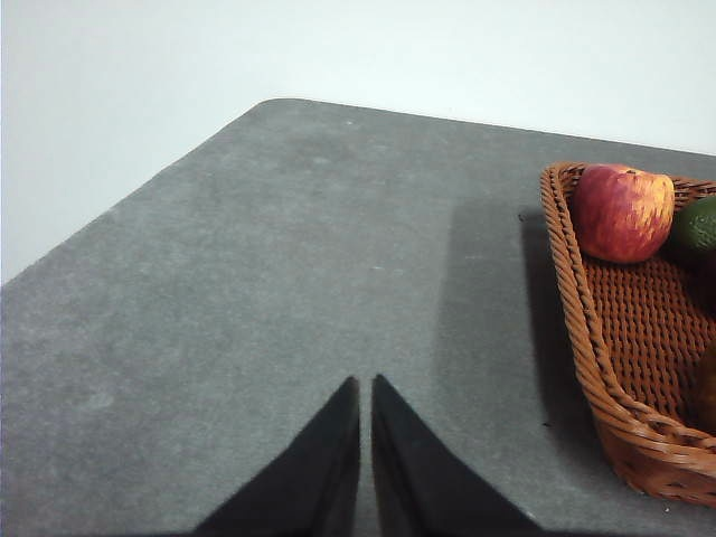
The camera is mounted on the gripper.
Is the spot at (350, 349) more in the foreground than the spot at (337, 91)? Reply YES or NO.
YES
Say the depth of the spot at (30, 67). Measure in centimetres.
73.5 centimetres
Camera distance of the spot at (397, 260)? Measure in centimetres.
38.9 centimetres
Could you estimate how far the spot at (619, 86) is from the camera? Measure in centimetres.
64.7 centimetres
What's the depth to the spot at (74, 30)? Measure in centimetres.
70.5 centimetres
In this image, is the spot at (647, 143) over 50 centimetres away from the camera? Reply YES or NO.
YES
